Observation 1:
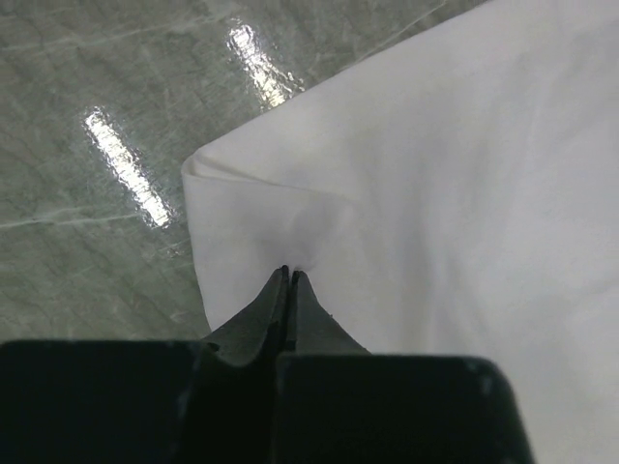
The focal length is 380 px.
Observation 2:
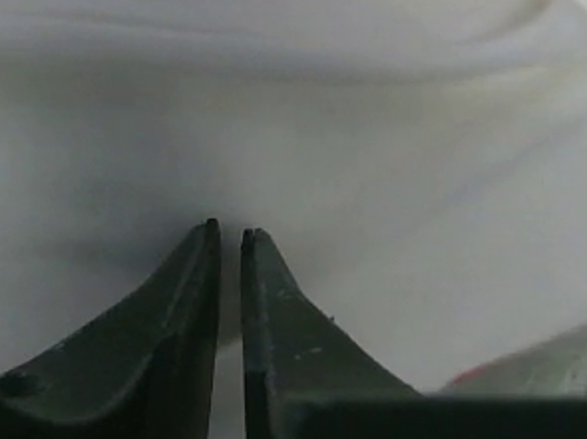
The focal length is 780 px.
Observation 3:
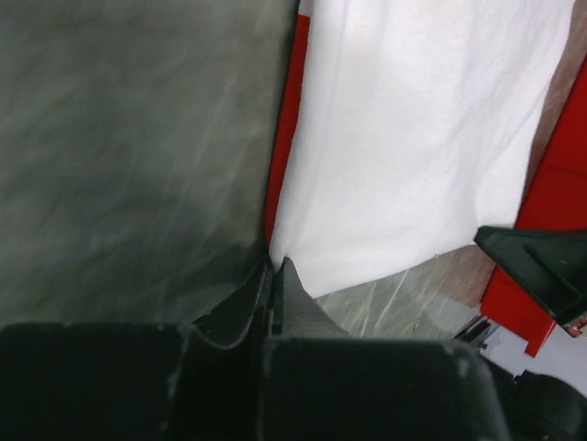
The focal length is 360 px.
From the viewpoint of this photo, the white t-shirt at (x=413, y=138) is 17.6 centimeters away.
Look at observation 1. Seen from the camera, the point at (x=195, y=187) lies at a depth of 16.0 centimeters.
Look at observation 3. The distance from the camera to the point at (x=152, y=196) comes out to 10.7 centimeters.
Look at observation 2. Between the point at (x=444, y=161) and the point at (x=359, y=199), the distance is 2.2 centimeters.
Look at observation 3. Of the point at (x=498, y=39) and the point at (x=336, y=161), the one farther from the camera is the point at (x=498, y=39).
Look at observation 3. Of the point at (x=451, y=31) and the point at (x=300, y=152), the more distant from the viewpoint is the point at (x=451, y=31).
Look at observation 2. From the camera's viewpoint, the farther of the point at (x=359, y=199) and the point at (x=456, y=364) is the point at (x=456, y=364).
